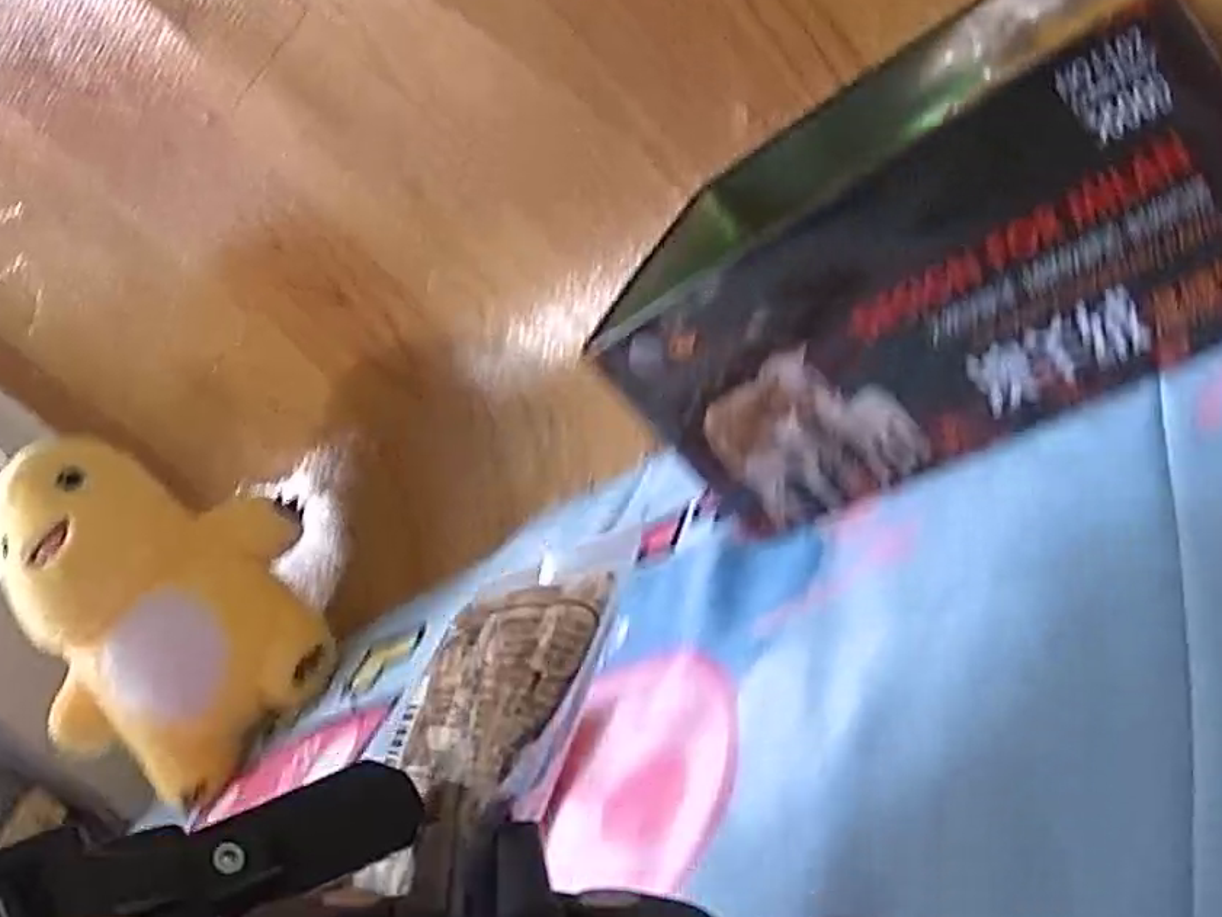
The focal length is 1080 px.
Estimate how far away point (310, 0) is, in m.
0.442
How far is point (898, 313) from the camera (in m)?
0.251
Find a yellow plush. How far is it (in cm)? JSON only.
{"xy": [166, 615], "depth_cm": 57.7}
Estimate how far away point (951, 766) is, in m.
0.200
